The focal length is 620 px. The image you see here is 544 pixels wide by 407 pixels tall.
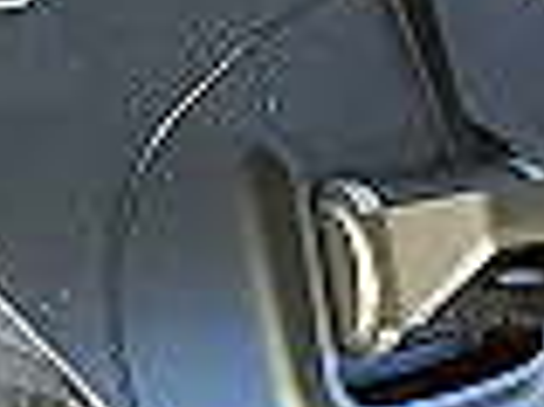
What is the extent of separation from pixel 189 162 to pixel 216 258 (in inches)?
2.88

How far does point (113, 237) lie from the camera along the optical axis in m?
0.422

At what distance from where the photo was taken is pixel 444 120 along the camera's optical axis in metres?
0.572

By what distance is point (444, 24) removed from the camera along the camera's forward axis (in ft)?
1.898

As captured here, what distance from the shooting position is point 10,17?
43.7 centimetres

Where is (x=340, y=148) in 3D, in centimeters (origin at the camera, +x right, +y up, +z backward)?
(6.0, 4.7, -53.1)

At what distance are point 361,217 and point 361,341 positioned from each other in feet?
0.281

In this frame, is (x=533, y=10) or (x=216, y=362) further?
(x=533, y=10)

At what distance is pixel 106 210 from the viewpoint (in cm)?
42.5

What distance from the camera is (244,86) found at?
48.7 cm

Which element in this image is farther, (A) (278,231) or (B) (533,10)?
(B) (533,10)

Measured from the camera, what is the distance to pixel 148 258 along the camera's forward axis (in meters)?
0.426

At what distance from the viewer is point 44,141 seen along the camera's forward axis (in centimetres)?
42.4

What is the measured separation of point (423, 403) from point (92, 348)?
0.774ft

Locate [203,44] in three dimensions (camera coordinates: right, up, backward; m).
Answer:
(-0.052, 0.120, -0.485)

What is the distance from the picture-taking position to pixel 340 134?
53.6 centimetres

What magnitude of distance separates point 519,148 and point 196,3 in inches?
12.51

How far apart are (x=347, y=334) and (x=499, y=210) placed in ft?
0.498

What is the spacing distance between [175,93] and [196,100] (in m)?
0.016

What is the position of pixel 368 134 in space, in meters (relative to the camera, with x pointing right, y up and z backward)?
(0.086, 0.060, -0.546)

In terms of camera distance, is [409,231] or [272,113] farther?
[272,113]
